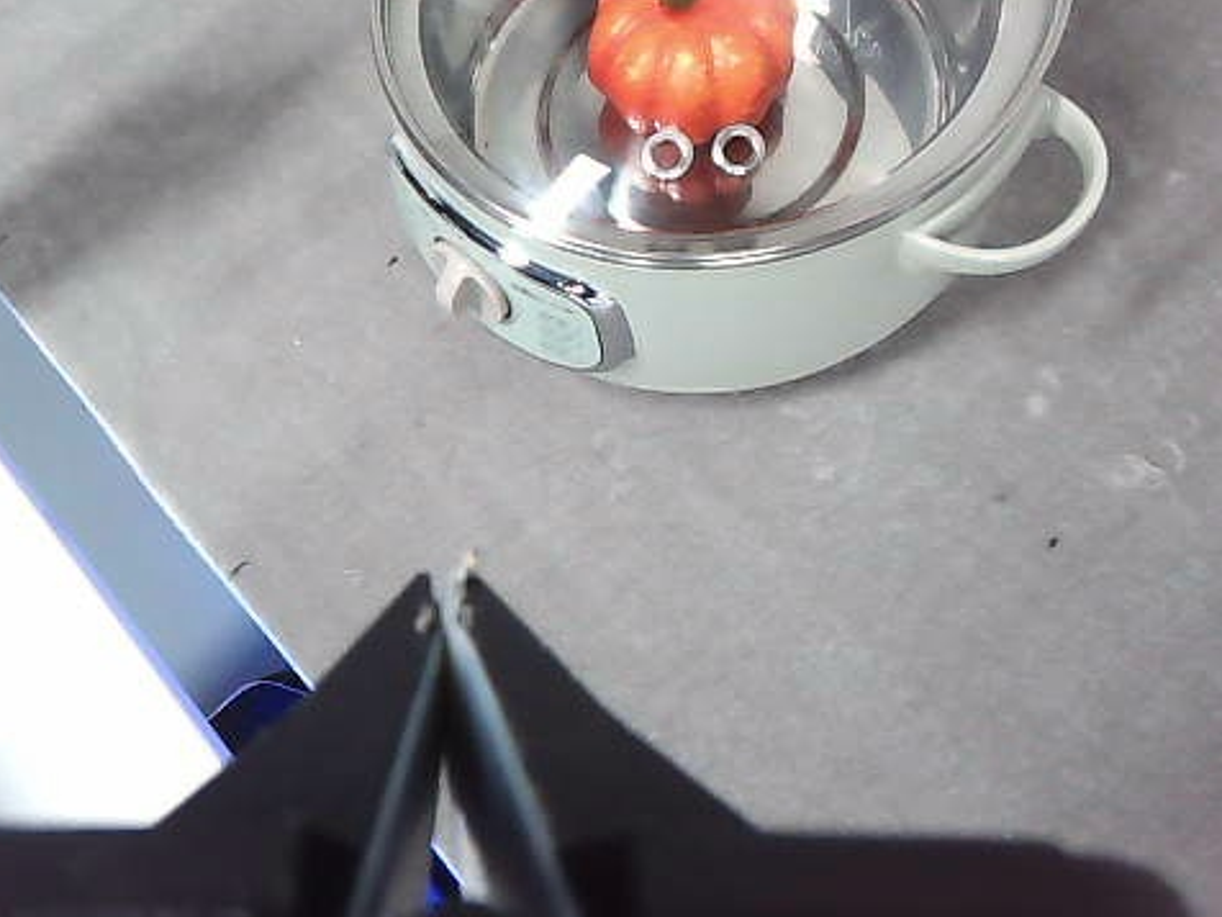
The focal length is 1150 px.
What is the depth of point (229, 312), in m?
0.553
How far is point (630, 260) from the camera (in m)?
0.378
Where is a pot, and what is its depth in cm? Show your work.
Pixel: (774, 314)
Edge pixels: (383, 79), (1041, 79)
Apparent size = 1041 - 383 = 658 px
Actual size: about 22.0 cm
Depth = focal length * actual size / apparent size = 1150 * 22.0 / 658 = 38.4 cm
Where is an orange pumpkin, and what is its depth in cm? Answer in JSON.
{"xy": [691, 44], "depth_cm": 42.5}
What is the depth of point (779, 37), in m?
0.433
